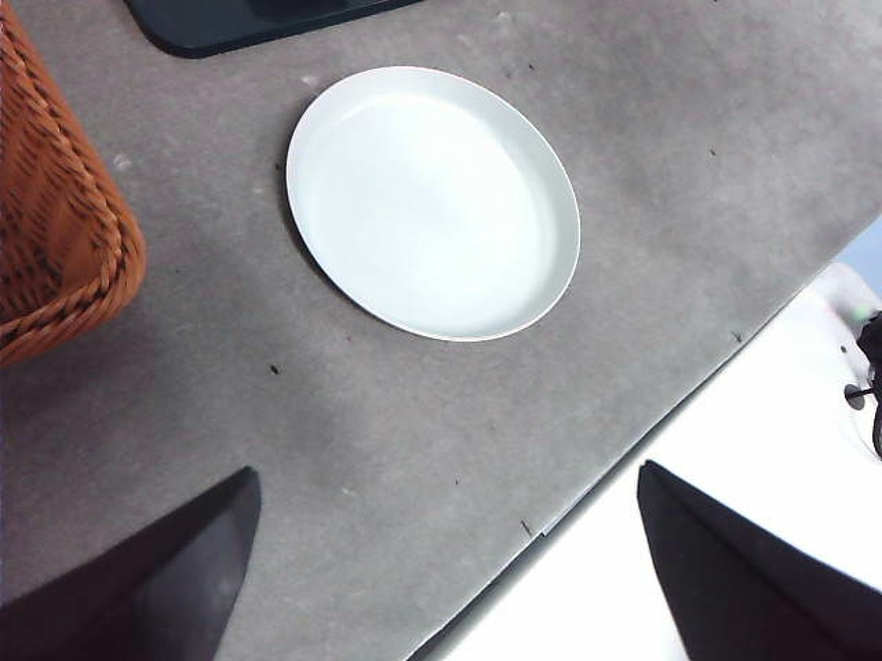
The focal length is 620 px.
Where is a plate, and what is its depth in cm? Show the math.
Location: (433, 200)
Edge pixels: (322, 93), (544, 314)
Size in pixels = sqrt((544 - 322)^2 + (314 - 93)^2) = 313 px
True size: about 18.9 cm
Depth = focal length * true size / size in pixels = 620 * 18.9 / 313 = 37.4 cm
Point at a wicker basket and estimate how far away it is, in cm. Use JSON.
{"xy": [72, 241], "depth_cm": 27.3}
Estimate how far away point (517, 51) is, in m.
0.472
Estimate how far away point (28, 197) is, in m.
0.285
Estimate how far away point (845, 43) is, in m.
0.654
